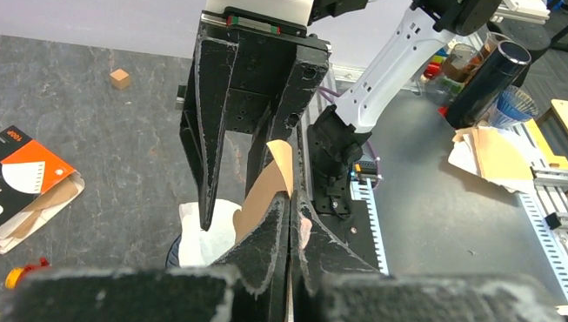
Prompt: the depth at pixel x=459, y=76? Tell me briefly.
Response: Pixel x=459, y=76 has a depth from the camera of 85.5 cm.

Prompt: If you measured straight from pixel x=118, y=148 to pixel x=459, y=76 with a ruler, what would you get? Tell me briefly.
Response: The vector from pixel x=118, y=148 to pixel x=459, y=76 has a length of 74.3 cm.

Prompt: Tell me the depth offset from pixel x=144, y=226 to pixel x=467, y=99. Tell me briefly.
Response: How much farther pixel x=467, y=99 is than pixel x=144, y=226 from the camera: 22.3 cm.

Prompt: What's the camera's distance to pixel x=118, y=148? Tell me briefly.
Response: The distance from the camera to pixel x=118, y=148 is 65.6 cm.

